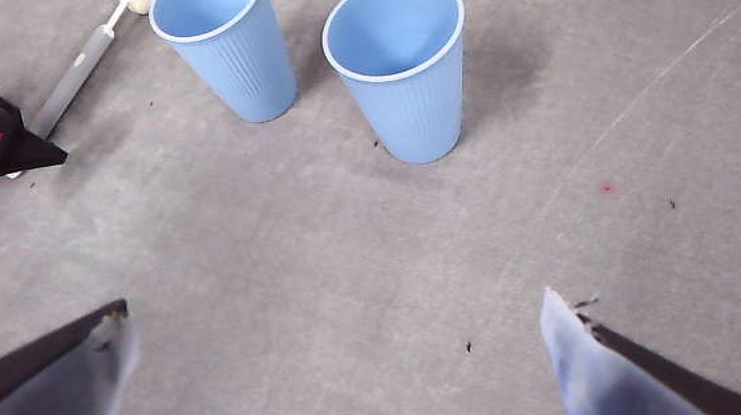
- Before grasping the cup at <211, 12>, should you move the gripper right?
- No.
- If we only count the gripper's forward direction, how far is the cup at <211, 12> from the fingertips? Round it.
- 14 inches.
